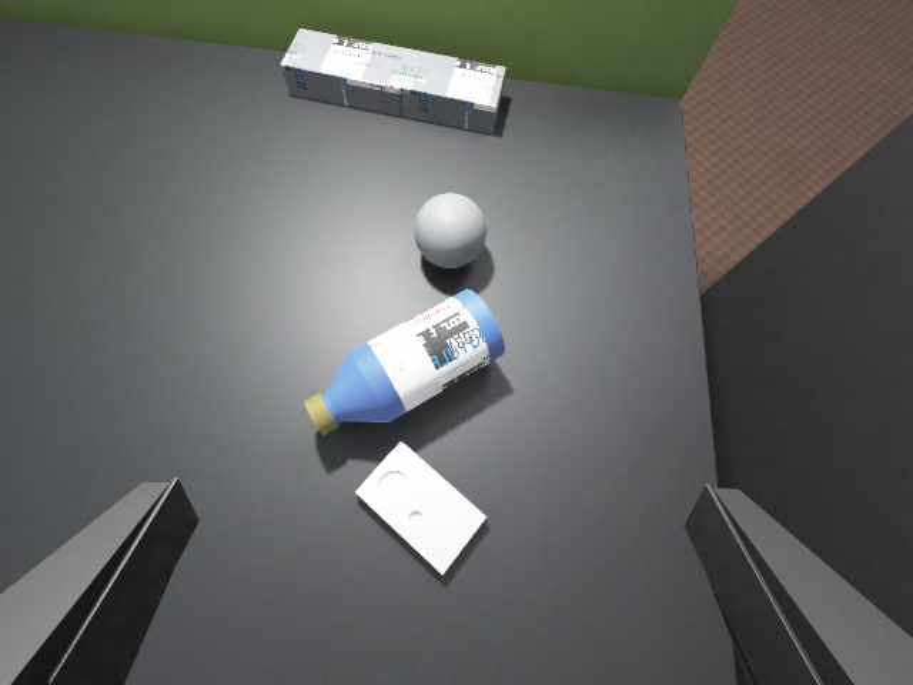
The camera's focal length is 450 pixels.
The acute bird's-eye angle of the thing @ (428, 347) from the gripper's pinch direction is 33°.
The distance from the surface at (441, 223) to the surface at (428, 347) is 113 millimeters.
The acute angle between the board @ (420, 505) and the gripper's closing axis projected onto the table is 40°.
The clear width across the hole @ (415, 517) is 11 millimeters.
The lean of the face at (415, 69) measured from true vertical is 90°.
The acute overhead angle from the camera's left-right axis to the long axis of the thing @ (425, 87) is 12°.
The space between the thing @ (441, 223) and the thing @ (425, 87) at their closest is 128 millimeters.
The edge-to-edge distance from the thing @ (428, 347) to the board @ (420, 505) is 18 millimeters.
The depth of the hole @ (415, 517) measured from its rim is 4 millimeters.
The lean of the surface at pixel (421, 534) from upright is 90°.
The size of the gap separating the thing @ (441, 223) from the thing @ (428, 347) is 32 millimeters.
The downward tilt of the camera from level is 68°.
